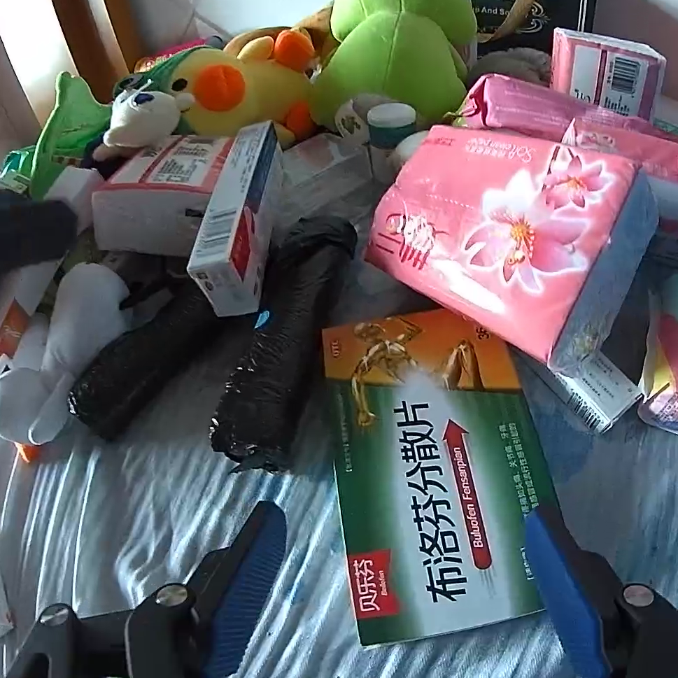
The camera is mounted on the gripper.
gripper aperture needed for the green ibuprofen box in millimetres? A rough figure will do. Answer: 82 millimeters
What's the camera depth reading for the green ibuprofen box in millimetres? A rough figure will do. Answer: 163 millimeters
